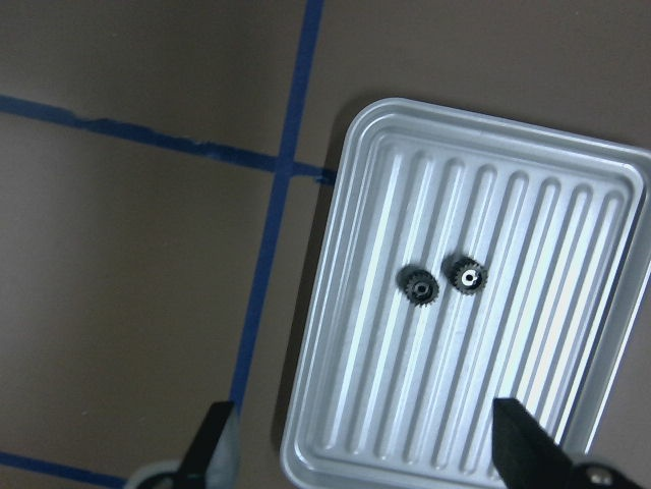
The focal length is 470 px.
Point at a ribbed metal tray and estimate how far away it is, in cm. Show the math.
Position in the image: (399, 379)
Edge pixels: (316, 285), (621, 348)
Size in the image = sqrt((621 - 316)^2 + (348 - 285)^2) = 311 px
Actual size: about 20.1 cm
Depth = focal length * actual size / size in the image = 470 * 20.1 / 311 = 30.4 cm
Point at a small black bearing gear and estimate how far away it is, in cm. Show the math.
Position in the image: (469, 277)
Edge pixels: (455, 263), (482, 289)
Size in the image = sqrt((482 - 455)^2 + (289 - 263)^2) = 37 px
Actual size: about 2.3 cm
Depth = focal length * actual size / size in the image = 470 * 2.3 / 37 = 29.2 cm
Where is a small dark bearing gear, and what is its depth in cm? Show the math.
Position in the image: (419, 285)
Edge pixels: (412, 268), (427, 304)
Size in the image = sqrt((427 - 412)^2 + (304 - 268)^2) = 39 px
Actual size: about 2.4 cm
Depth = focal length * actual size / size in the image = 470 * 2.4 / 39 = 28.9 cm
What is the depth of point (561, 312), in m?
0.303
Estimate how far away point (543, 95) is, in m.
0.278
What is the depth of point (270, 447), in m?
0.328
